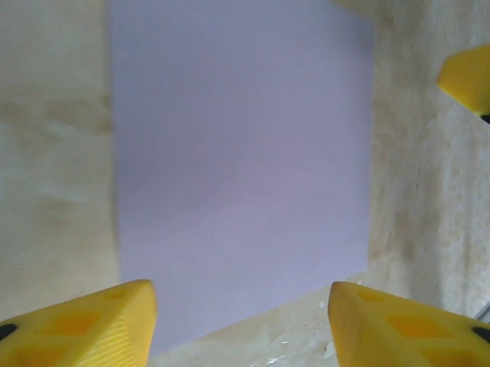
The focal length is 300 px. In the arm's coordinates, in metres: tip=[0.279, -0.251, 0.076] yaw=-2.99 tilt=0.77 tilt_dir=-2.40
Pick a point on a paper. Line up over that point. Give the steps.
Paper: pixel (242, 97)
Going straight down, the gripper lands at: (160, 252)
Error right in the picture ≈ 0.046 m
Error up in the picture ≈ 0.079 m
Picture right, in the arm's axes = (cos(yaw), sin(yaw)) = (cos(-2.99), sin(-2.99)) = (-0.989, -0.151)
Picture up, in the arm's axes = (-sin(yaw), cos(yaw)) = (0.151, -0.989)
Move = error right × picture right + error up × picture up = 0.046 × (-0.989, -0.151) + 0.079 × (0.151, -0.989) = (-0.034, -0.085) m
Goal = tip + move = (0.279, -0.251) + (-0.034, -0.085) = (0.245, -0.336) m
Length of the move = √((-0.034)² + (-0.085)²) = 0.092 m
Already lined up (within 0.02 m)? 0.092 ≥ 0.02, so no
